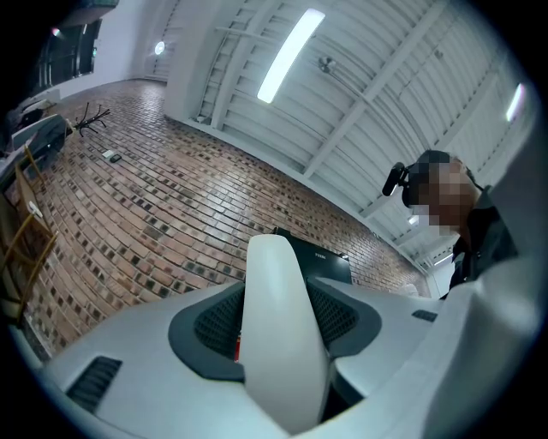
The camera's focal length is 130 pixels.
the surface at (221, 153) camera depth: 1.3 meters
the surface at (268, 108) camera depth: 1.5 meters
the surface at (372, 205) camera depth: 2.2 meters
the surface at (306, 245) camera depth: 0.5 meters
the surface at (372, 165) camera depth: 1.7 meters
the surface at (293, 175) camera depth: 1.8 meters
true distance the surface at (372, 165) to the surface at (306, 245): 2.1 meters
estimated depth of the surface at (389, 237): 2.7 meters
